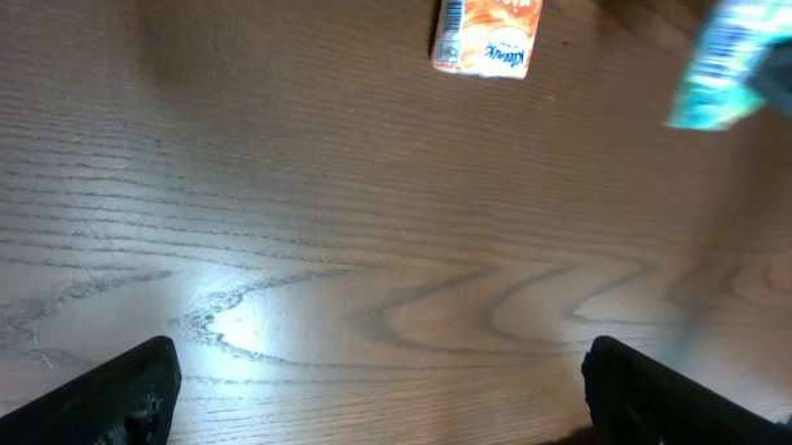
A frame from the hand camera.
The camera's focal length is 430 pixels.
the orange box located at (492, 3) forward distance from tips along the gripper's pointing direction (cm):
17.5
vertical aim offset for the orange box, gripper frame (cm; use signs: + is up):
7.3
